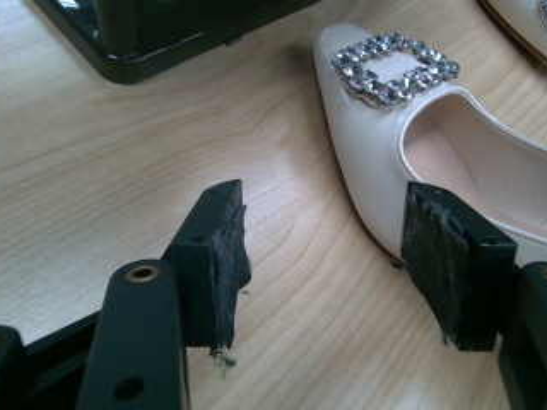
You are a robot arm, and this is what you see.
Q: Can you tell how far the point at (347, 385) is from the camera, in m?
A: 0.142 metres
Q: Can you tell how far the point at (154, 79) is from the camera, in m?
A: 0.176 metres
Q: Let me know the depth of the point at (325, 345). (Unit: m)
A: 0.146 metres
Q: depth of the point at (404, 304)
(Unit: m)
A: 0.165 metres
